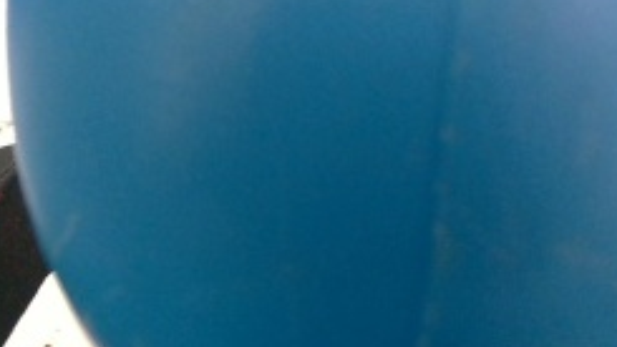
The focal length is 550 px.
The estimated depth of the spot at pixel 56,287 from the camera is 178 mm.
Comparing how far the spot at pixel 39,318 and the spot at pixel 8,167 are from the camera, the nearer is the spot at pixel 8,167.
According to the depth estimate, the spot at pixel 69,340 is 169 mm from the camera.
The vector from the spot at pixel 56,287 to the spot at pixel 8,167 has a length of 113 mm.
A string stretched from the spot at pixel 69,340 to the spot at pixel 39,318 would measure 13 mm.
